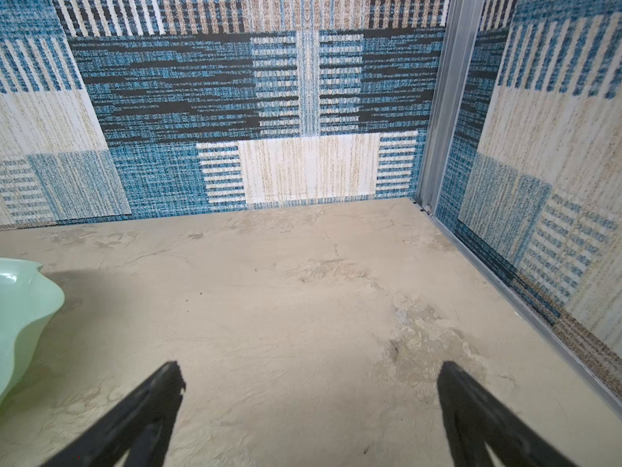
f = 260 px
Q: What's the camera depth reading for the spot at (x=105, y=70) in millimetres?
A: 387
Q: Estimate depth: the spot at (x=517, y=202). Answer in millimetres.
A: 342
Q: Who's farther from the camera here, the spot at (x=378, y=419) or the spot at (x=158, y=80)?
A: spot at (x=158, y=80)
